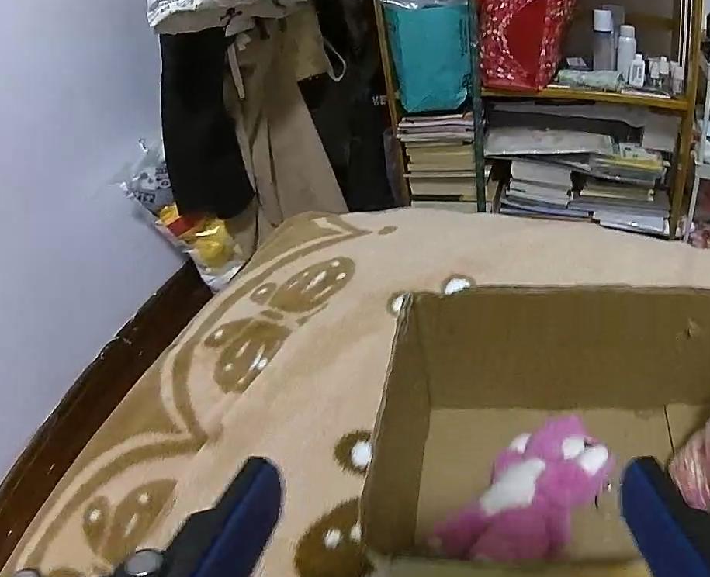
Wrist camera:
From the cardboard box at 622,331 to the blanket at 273,370 it is 26.7 cm.
From the spot at 446,276 to the spot at 632,357 it is 22.4 cm.
From the spot at 262,309 to the spot at 180,310 it is 92.8 cm.
From the spot at 379,305 to the spot at 534,106 it is 80.6 cm.
